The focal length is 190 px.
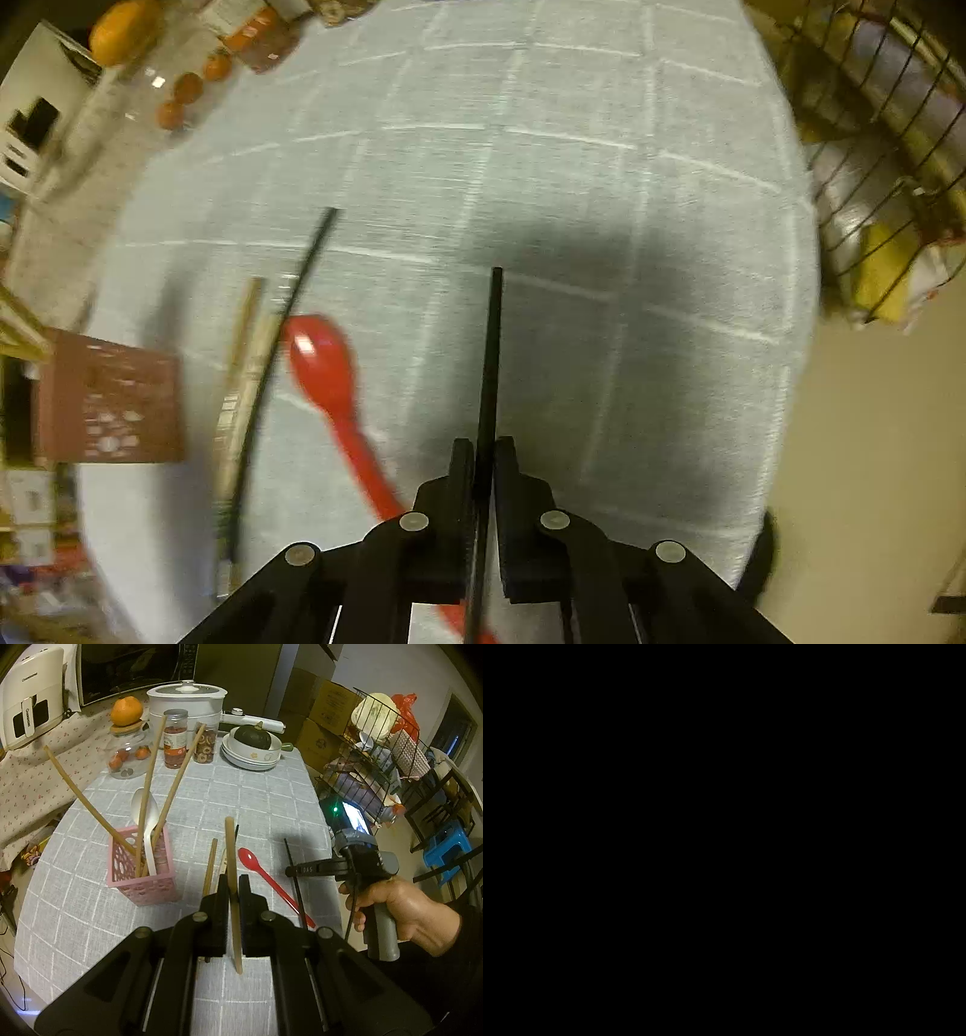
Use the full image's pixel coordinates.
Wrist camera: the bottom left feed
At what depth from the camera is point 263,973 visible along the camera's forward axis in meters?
0.210

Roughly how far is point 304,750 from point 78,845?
1262 mm

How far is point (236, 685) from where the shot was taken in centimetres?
63.1

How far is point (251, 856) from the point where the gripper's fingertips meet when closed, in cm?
19.1

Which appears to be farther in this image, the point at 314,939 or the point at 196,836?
the point at 196,836

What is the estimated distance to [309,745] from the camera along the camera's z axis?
3.388 ft

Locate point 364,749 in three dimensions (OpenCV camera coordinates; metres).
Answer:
(0.396, -0.253, 0.415)

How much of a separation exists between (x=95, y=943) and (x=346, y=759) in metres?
0.794

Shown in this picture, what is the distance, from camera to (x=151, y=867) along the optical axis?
0.218 meters

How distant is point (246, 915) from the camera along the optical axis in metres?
0.084

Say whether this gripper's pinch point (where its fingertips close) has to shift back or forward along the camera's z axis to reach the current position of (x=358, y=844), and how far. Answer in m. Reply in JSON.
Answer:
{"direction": "forward", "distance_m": 0.037}

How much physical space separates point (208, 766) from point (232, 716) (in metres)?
0.185

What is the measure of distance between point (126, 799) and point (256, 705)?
2.158 ft

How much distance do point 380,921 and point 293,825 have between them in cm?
28.1

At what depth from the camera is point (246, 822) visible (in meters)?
0.373

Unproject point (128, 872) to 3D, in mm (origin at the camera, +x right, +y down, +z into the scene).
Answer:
(-146, 54, 224)

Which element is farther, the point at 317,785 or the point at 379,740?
the point at 317,785

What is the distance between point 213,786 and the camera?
419 mm

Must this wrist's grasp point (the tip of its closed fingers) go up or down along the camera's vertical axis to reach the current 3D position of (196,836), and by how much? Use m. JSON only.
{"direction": "up", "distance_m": 0.030}

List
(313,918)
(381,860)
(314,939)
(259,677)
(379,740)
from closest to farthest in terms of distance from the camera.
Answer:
(314,939) < (381,860) < (313,918) < (379,740) < (259,677)

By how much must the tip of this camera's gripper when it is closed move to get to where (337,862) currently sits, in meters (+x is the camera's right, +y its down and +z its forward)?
(0.112, -0.005, 0.045)

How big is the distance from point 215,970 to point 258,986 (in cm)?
6.7

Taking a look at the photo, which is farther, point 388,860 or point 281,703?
point 281,703

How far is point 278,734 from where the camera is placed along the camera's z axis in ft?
2.545

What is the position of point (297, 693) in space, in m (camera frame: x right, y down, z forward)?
(0.298, -0.650, 0.636)

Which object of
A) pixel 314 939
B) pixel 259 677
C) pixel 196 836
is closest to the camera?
pixel 314 939

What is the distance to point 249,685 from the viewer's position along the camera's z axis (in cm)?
60.5
